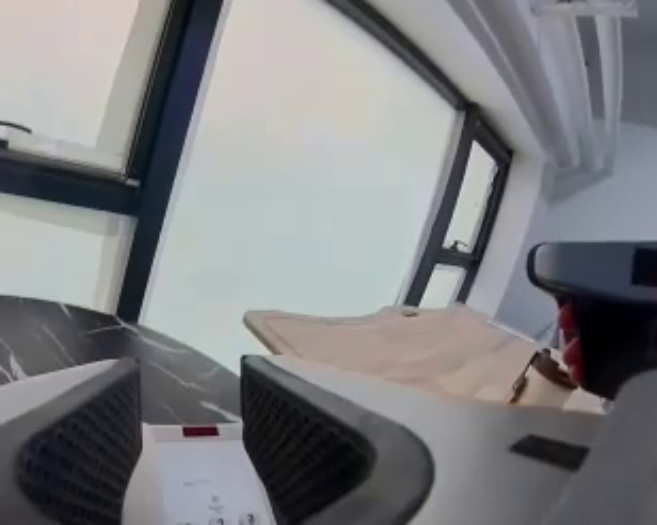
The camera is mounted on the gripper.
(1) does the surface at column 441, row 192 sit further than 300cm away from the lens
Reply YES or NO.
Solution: NO
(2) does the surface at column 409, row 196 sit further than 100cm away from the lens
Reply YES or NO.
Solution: YES
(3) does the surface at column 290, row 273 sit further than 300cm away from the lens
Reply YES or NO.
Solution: NO
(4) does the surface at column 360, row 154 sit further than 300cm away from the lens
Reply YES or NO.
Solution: NO
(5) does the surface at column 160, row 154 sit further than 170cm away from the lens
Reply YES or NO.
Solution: NO
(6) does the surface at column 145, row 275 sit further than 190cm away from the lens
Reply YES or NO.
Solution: NO
